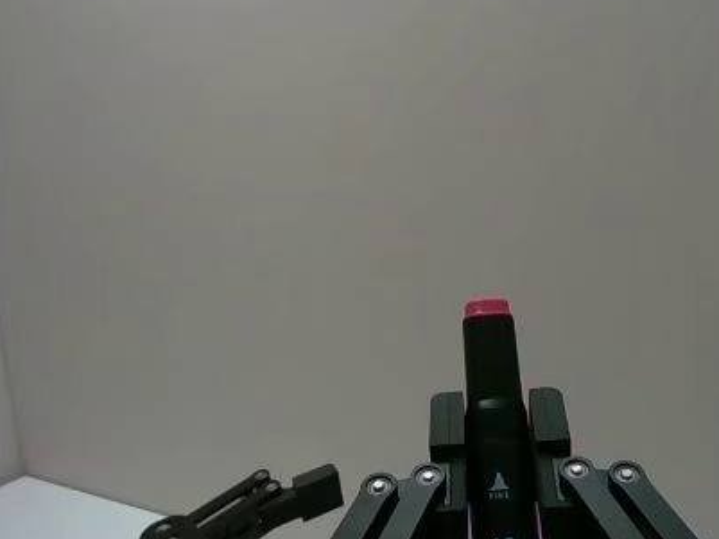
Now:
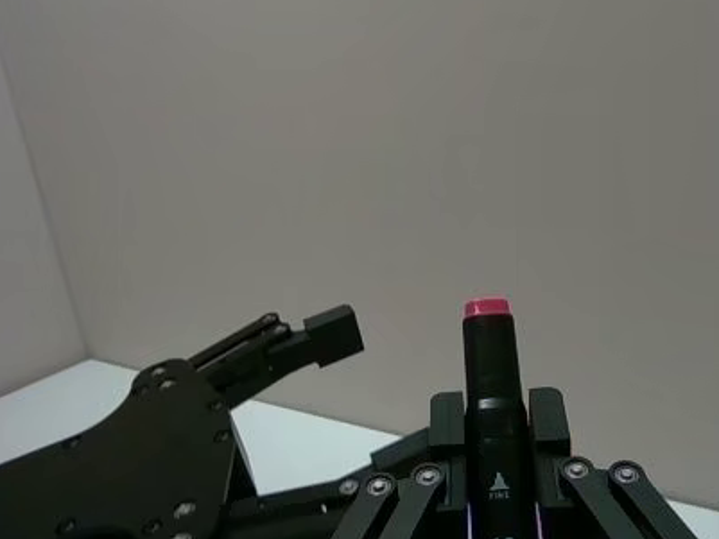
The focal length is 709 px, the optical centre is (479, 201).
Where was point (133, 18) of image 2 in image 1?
[117, 151]
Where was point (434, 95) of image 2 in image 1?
[403, 250]
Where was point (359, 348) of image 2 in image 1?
[339, 503]
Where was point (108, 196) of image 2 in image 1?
[68, 312]
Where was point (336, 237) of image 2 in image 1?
[300, 370]
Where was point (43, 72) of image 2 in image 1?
[16, 189]
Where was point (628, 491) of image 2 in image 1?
on the gripper
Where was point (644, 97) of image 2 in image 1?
[589, 270]
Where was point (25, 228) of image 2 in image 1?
out of view
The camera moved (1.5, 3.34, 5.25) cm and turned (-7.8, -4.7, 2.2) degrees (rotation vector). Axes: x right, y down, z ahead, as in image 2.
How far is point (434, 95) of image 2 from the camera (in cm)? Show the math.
Match in image 1: (403, 250)
Lens distortion: small
Without the rotation = (403, 250) rotated by (7.8, 4.7, -2.2) degrees = (462, 155)
Disparity in y = 155 - 95 = 60 px
Pixels from centre = 155 - 201 = -46 px
Depth = (focal length × move down - pixels from centre × move ahead) / disparity = (709 × 3.34 - (-46) × 5.25) / 60 = (2368.06 - (-241.5)) / 60 = 2609.56 / 60 = 43.5 cm
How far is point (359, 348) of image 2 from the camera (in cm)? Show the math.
Match in image 1: (339, 503)
Lens distortion: small
Without the rotation = (339, 503) rotated by (7.8, 4.7, -2.2) degrees = (413, 395)
Disparity in x = 413 - 359 = 54 px
Pixels from centre = 413 - 479 = -66 px
Depth = (focal length × move right - pixels from centre × move ahead) / disparity = (709 × 1.5 - (-66) × 5.25) / 54 = (1063.5 - (-346.5)) / 54 = 1410 / 54 = 26.1 cm
